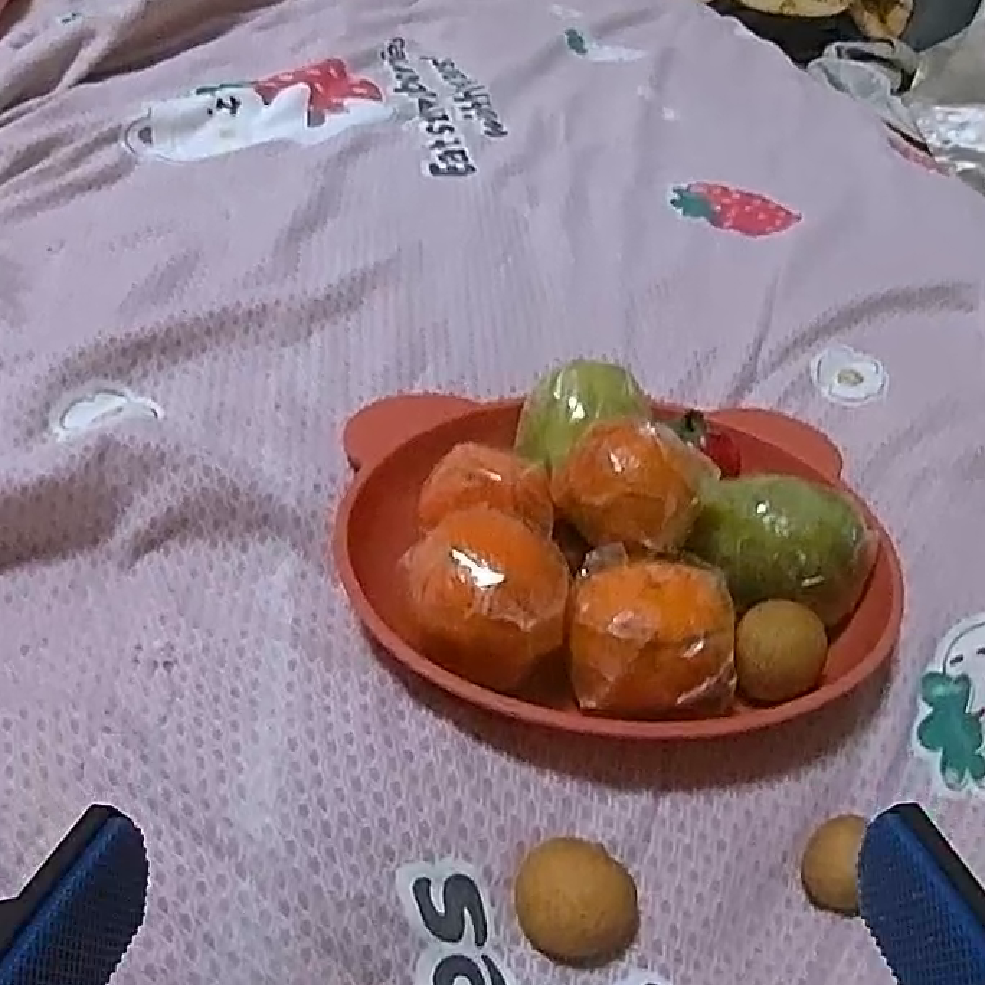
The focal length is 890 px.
Q: Which object is physically narrower, the plastic-wrapped orange located at (486, 583) or the small brown fruit located at (573, 902)?
A: the small brown fruit
Q: To bring the plate located at (398, 439) over to the small brown fruit located at (573, 902), does the robot need to move it down or up in the image?
A: down
Q: Left or right: which way does the small brown fruit located at (573, 902) travel to reach the plate located at (398, 439) in this shot?
A: left
Q: In camera-relative terms, what left/right, up/down and forward/back movement carries the plate located at (398, 439) to the position of the plastic-wrapped orange located at (486, 583)? (in mm)
A: right 27 mm, down 43 mm, back 62 mm
Q: The plate located at (398, 439) doesn't move, so does the small brown fruit located at (573, 902) have to travel farther from the camera or closer to the camera to get to it?
A: farther
